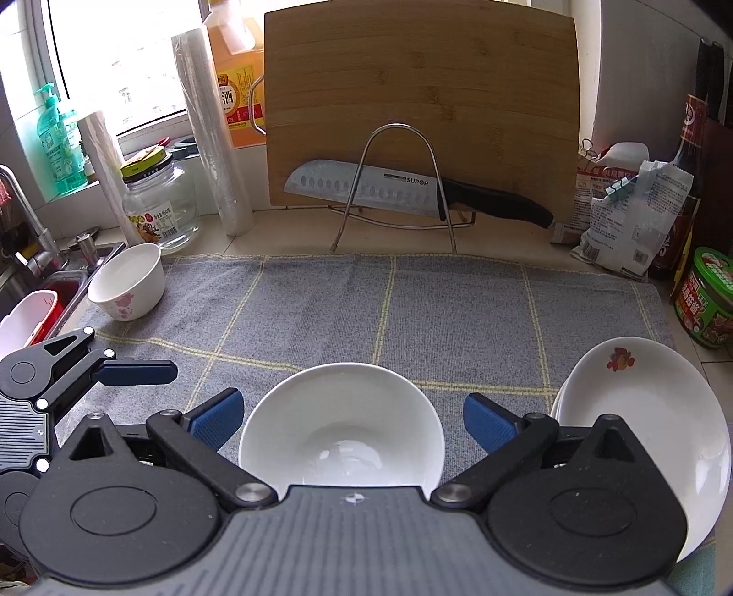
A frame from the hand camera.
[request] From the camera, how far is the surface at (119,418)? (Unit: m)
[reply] 0.255 metres
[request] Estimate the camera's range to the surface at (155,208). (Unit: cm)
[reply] 38.8 centimetres
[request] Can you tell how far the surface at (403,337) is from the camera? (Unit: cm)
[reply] 29.5 centimetres
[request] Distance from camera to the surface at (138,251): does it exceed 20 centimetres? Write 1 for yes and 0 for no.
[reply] 1
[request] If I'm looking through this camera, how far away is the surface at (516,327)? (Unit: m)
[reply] 0.287 metres
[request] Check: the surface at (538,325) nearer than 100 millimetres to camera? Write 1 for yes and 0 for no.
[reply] 0
